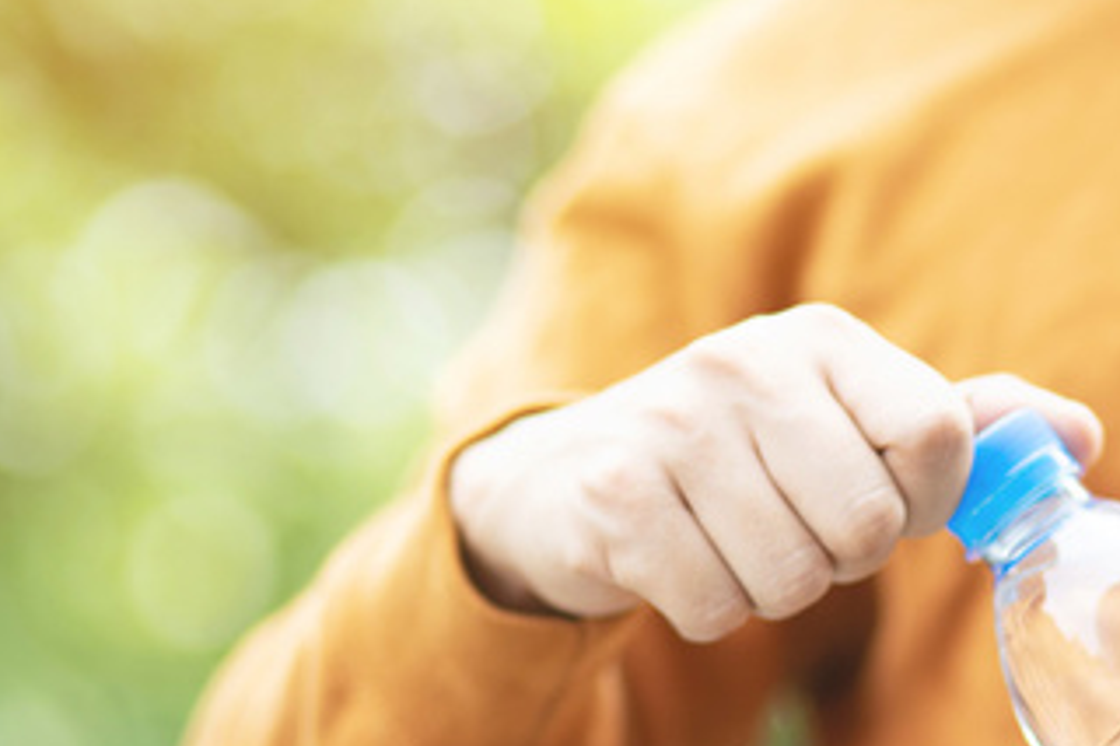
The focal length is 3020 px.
[request] the depth at the blue bottle cap at (1009,478)? (Unit: centimetres) Don't use digits.
[reply] Fifty-eight centimetres
[request] Tell me how far into the scene point (355,653) sits, measured from the camera. (Unit: centimetres) Don't use digits.
[reply] Sixty-nine centimetres
[request] Find out if point (425,611) is farther than 30 centimetres from the camera
Answer yes or no.
[reply] Yes
[request] Estimate depth: point (652,733). (Unit: centimetres) Don't use digits.
[reply] Seventy-eight centimetres
[request] i need the depth for point (397,691)
(Unit: centimetres) Don't use digits.
[reply] Sixty-eight centimetres
